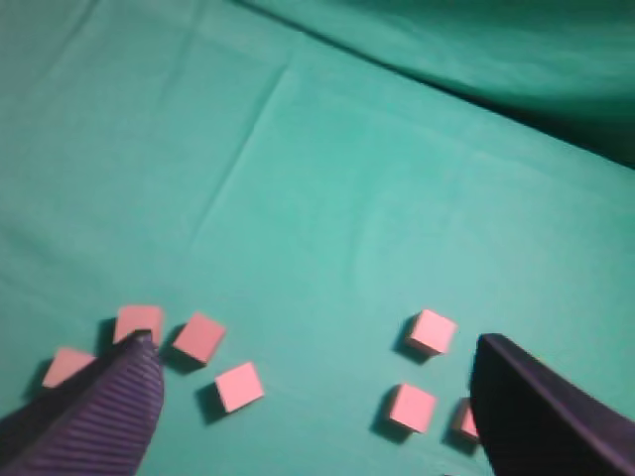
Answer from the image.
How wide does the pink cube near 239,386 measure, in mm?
32 millimetres.
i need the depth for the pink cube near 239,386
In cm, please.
39.2 centimetres.
